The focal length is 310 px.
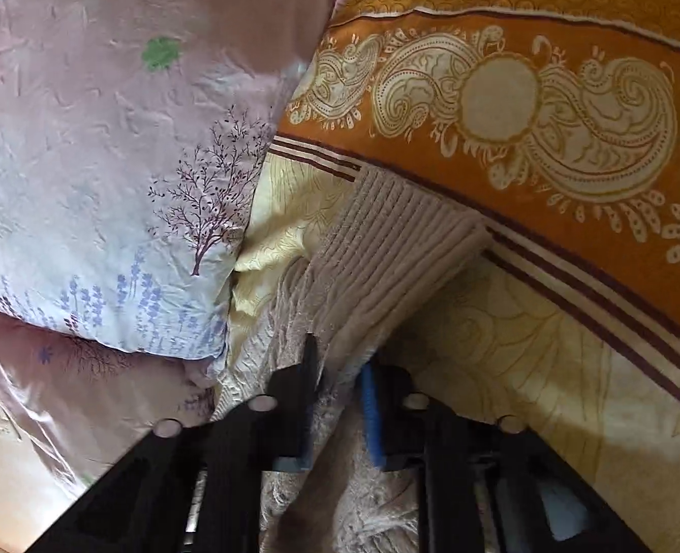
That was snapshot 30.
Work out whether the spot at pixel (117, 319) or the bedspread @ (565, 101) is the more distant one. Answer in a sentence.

Between the bedspread @ (565, 101) and the spot at pixel (117, 319), the one that lies farther from the camera is the spot at pixel (117, 319).

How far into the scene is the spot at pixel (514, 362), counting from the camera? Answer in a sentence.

The distance between the camera and the spot at pixel (514, 362) comes out to 8.7cm.

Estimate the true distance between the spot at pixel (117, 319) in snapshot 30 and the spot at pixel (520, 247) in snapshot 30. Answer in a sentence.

The actual distance between the spot at pixel (117, 319) in snapshot 30 and the spot at pixel (520, 247) in snapshot 30 is close to 33.6cm.

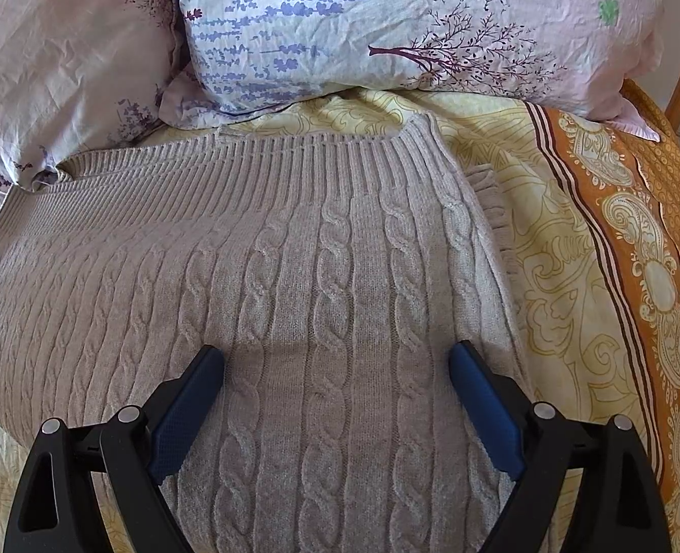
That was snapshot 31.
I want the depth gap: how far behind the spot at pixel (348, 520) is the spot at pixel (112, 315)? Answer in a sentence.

The distance from the camera to the spot at pixel (112, 315) exceeds that to the spot at pixel (348, 520) by 4.0cm.

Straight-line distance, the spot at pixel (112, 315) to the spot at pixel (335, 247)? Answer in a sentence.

The real-world distance between the spot at pixel (112, 315) and the spot at pixel (335, 247) is approximately 10.8cm.

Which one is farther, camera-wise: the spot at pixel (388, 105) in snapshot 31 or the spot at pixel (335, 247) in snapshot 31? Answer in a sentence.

Of the spot at pixel (388, 105) in snapshot 31 and the spot at pixel (335, 247) in snapshot 31, the one farther from the camera is the spot at pixel (388, 105) in snapshot 31.

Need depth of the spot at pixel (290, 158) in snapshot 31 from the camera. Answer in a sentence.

The camera sees the spot at pixel (290, 158) in snapshot 31 at a depth of 17.1cm.

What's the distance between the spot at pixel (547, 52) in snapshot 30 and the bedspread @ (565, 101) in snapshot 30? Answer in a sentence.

The real-world distance between the spot at pixel (547, 52) in snapshot 30 and the bedspread @ (565, 101) in snapshot 30 is approximately 2.4cm.

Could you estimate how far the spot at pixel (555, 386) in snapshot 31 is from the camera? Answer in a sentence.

From where the picture was taken, the spot at pixel (555, 386) in snapshot 31 is about 10.7cm away.

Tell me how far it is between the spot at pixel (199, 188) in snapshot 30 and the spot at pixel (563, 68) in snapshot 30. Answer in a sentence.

The real-world distance between the spot at pixel (199, 188) in snapshot 30 and the spot at pixel (563, 68) in snapshot 30 is approximately 22.9cm.

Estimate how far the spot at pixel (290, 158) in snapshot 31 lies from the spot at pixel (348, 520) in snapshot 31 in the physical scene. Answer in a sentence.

The vector from the spot at pixel (348, 520) in snapshot 31 to the spot at pixel (290, 158) in snapshot 31 has a length of 17.6cm.

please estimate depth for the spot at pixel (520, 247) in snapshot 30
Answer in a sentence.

The camera is separated from the spot at pixel (520, 247) in snapshot 30 by 9.1cm.

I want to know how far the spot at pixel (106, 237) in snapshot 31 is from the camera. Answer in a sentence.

From the lens, the spot at pixel (106, 237) in snapshot 31 is about 14.8cm away.

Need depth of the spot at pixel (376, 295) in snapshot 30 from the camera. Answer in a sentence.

The depth of the spot at pixel (376, 295) in snapshot 30 is 11.0cm.

